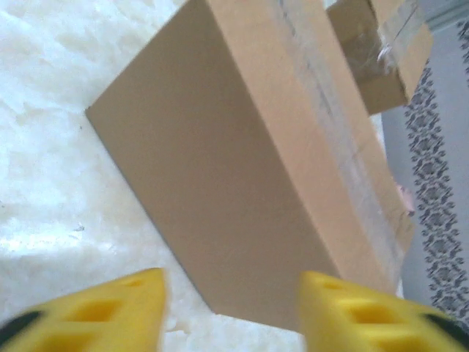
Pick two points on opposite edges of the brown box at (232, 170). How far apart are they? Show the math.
True size ≈ 20.3 cm
Endpoints: (144, 207), (367, 114)
Apparent size = √((367 - 144)² + (207 - 114)²) = 242 px
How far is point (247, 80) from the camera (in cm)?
13.6
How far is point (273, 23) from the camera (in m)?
0.161
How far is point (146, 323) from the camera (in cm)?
7.4
